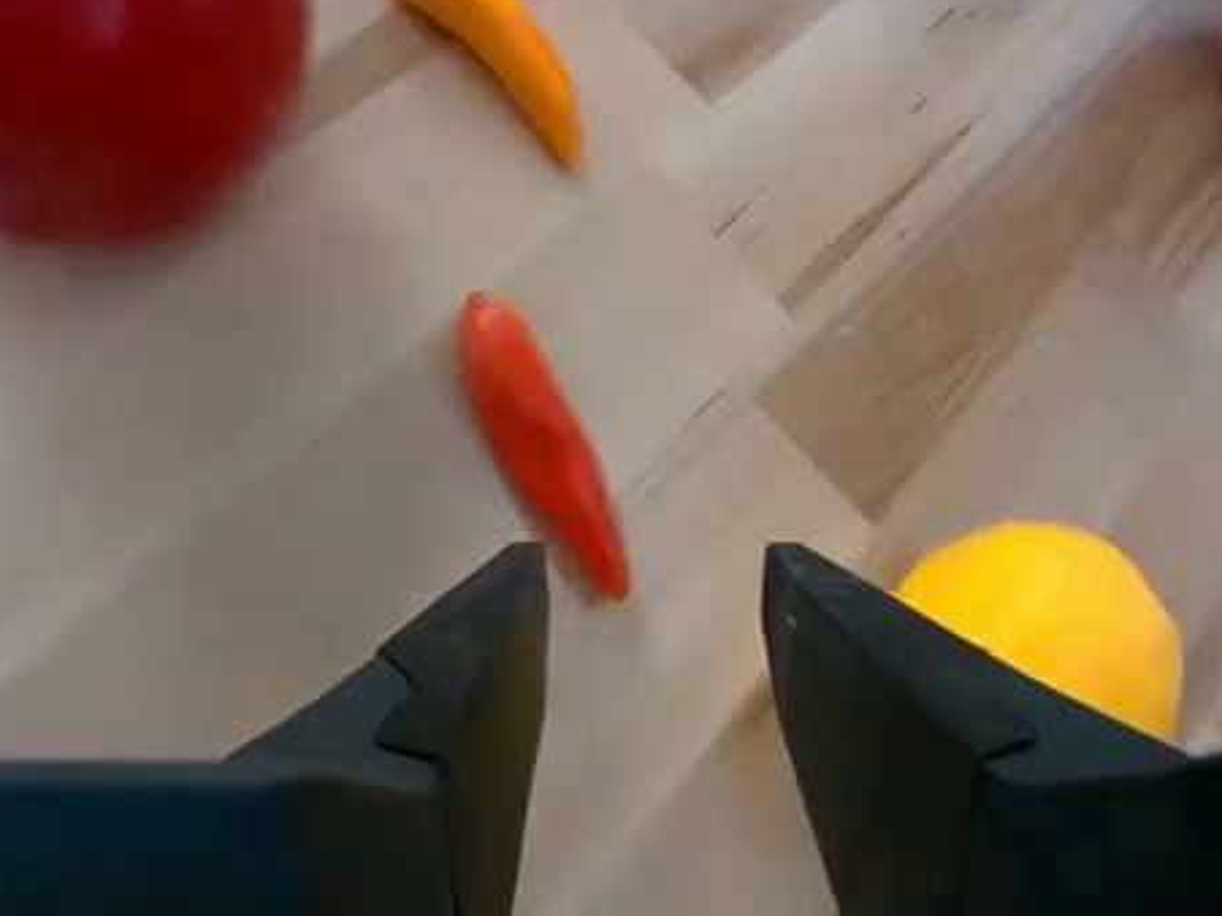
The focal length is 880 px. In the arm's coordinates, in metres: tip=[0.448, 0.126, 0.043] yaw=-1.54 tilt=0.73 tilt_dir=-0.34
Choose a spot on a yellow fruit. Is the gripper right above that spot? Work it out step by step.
Yellow fruit: at (1044, 621)
Spot straight below the gripper: (554, 630)
Offset right in the picture ≈ 0.069 m
Offset up in the picture ≈ -0.001 m
Picture right, in the arm's axes = (cos(yaw), sin(yaw)) = (cos(-1.54), sin(-1.54)) = (0.031, -1.000)
Picture up, in the arm's axes = (-sin(yaw), cos(yaw)) = (1.000, 0.031)
Move = offset right × picture right + offset up × picture up = 0.069 × (0.031, -1.000) + (-0.001) × (1.000, 0.031) = (0.001, -0.069) m
Target = tip + move = (0.448, 0.126) + (0.001, -0.069) = (0.449, 0.057) m
Distance to move = √(0.001² + (-0.069)²) = 0.069 m
Lined up (within 0.02 m)? 0.069 ≥ 0.02, so no
